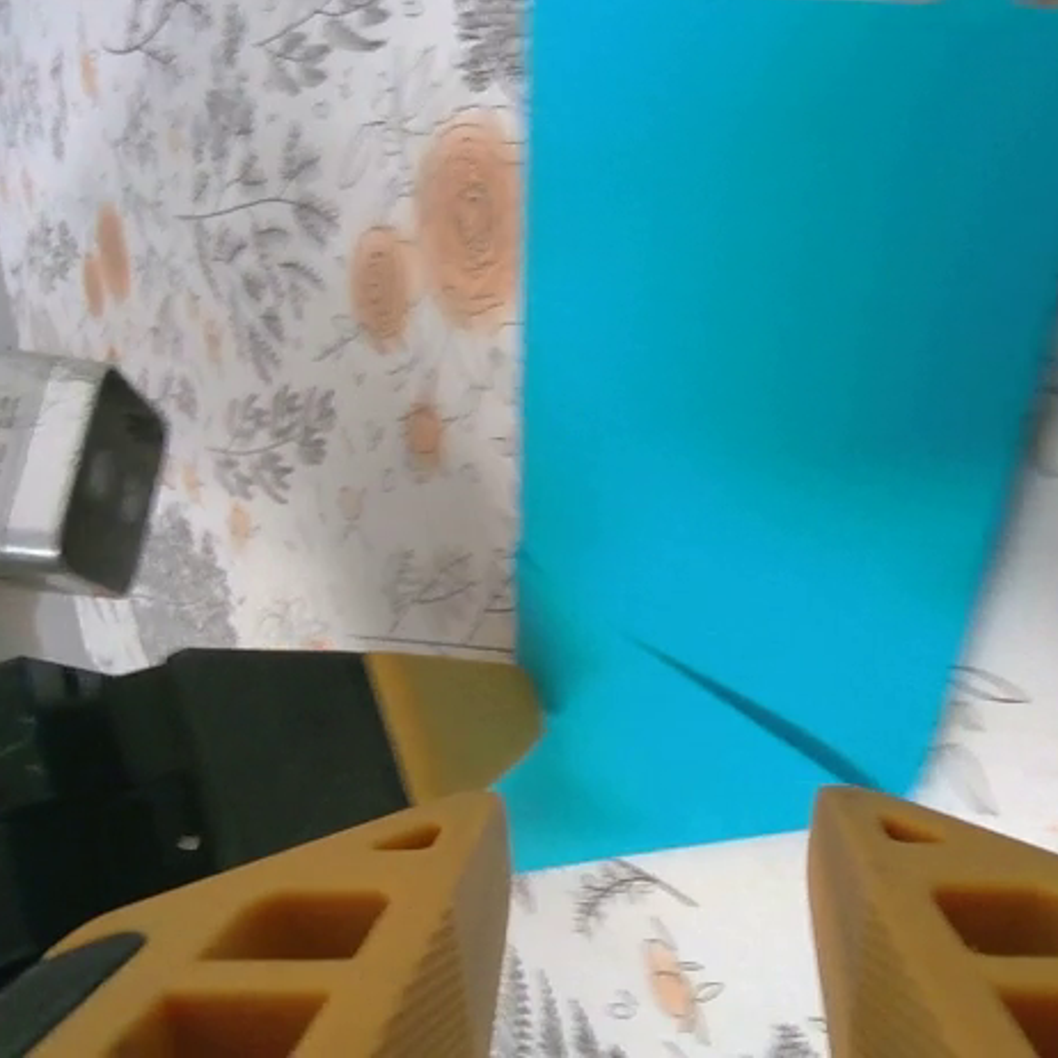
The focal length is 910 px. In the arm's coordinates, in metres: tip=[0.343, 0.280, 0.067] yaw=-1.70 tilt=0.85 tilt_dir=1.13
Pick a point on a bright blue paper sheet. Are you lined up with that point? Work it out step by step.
Bright blue paper sheet: at (807, 204)
Where the gripper would land if it went straight down: (927, 690)
Gap right in the picture ~ -0.021 m
Gap up in the picture ~ 0.067 m
Picture right, in the arm's axes = (cos(yaw), sin(yaw)) = (cos(-1.70), sin(-1.70)) = (-0.129, -0.992)
Picture up, in the arm's axes = (-sin(yaw), cos(yaw)) = (0.992, -0.129)
Move = gap right * picture right + gap up * picture up = -0.021 * (-0.129, -0.992) + 0.067 * (0.992, -0.129) = (0.069, 0.012) m
Goal = tip + move = (0.343, 0.280) + (0.069, 0.012) = (0.412, 0.292) m
Length of the move = sqrt(0.069**2 + 0.012**2) = 0.070 m
Lined up (within 0.02 m)? 0.070 >= 0.02, so no
